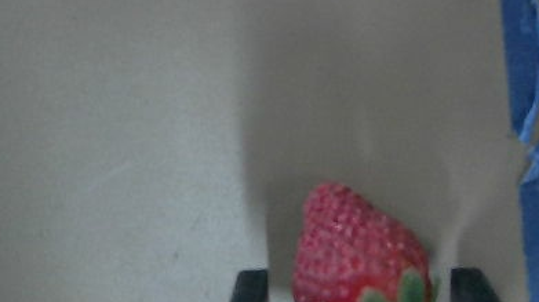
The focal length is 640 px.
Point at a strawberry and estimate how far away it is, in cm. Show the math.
Pixel: (361, 282)
Endpoints: (293, 291), (411, 232)
Size in the image = √((411 − 293)² + (291 − 232)²) = 132 px
Actual size ≈ 3.0 cm
Depth = focal length × actual size ÷ size in the image = 640 × 3.0 ÷ 132 = 14.5 cm
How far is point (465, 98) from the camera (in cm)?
14.9
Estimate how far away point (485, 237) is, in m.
0.15
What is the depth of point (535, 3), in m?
0.14
